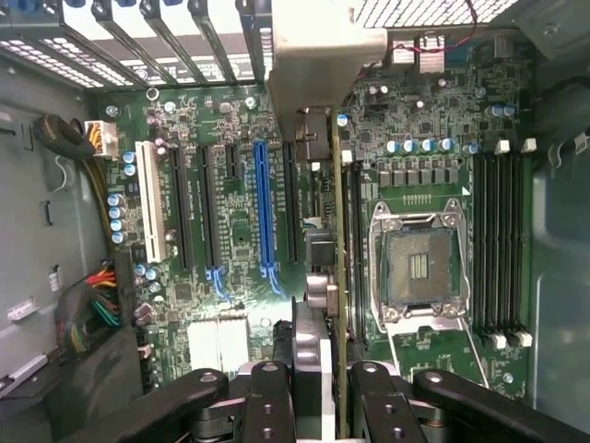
the CPU socket depth value: 28.0 cm
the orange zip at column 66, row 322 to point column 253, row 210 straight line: not found
